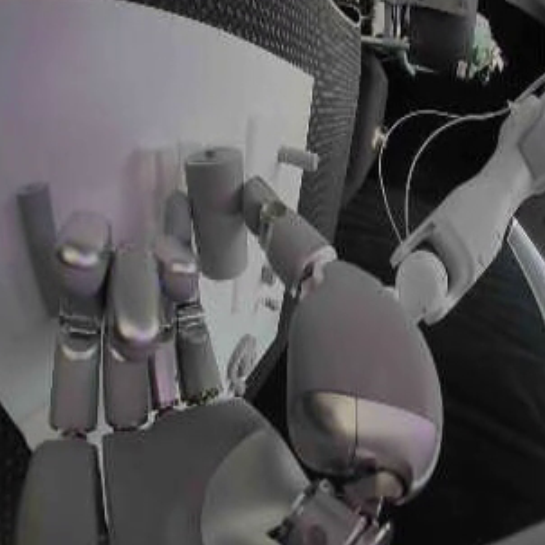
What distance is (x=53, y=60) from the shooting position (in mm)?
56

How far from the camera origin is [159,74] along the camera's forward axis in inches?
4.18

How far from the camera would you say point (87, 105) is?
3.06 inches

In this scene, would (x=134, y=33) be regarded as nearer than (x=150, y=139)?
Yes

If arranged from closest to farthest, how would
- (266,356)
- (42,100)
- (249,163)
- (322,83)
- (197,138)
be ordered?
1. (42,100)
2. (197,138)
3. (249,163)
4. (322,83)
5. (266,356)

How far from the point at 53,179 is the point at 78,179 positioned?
0.042 feet

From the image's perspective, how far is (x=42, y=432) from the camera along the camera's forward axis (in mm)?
93

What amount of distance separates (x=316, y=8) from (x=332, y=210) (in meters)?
0.437

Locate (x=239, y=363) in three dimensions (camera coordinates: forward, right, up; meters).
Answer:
(0.315, -0.043, -0.098)

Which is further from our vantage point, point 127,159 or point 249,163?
point 249,163

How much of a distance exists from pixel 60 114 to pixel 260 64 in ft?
0.556

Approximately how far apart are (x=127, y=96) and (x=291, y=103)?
205 millimetres

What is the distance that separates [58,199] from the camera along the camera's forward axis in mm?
79

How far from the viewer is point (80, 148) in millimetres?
81

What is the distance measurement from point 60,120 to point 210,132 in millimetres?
102

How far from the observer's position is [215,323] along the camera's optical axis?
9.64 inches

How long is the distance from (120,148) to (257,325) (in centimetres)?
29.0

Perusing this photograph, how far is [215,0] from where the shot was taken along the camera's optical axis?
12.1 cm

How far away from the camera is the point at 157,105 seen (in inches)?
4.41

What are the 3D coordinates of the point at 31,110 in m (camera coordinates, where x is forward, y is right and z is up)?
(0.056, -0.094, 0.053)

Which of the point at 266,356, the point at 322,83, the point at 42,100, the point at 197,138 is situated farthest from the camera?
the point at 266,356

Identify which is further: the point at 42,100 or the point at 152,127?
the point at 152,127

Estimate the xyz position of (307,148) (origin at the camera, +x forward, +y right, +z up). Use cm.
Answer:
(34.8, 5.7, 14.7)
